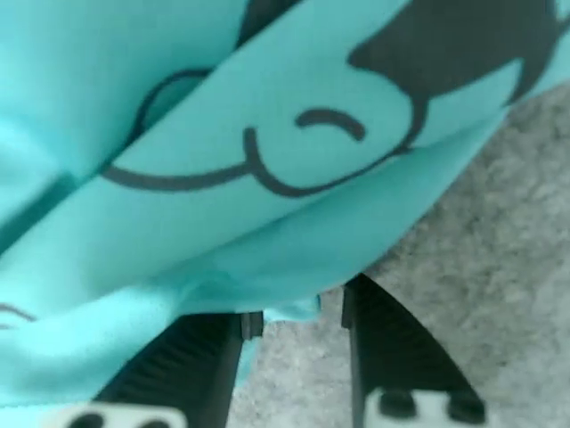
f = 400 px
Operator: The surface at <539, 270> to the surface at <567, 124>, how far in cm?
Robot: Just about 5 cm.
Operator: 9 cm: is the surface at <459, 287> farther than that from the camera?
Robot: yes
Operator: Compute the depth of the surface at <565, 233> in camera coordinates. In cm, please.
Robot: About 12 cm.
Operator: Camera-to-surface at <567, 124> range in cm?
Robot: Roughly 11 cm from the viewpoint.
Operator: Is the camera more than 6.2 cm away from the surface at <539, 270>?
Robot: yes
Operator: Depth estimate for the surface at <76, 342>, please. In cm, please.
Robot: 12 cm from the camera.
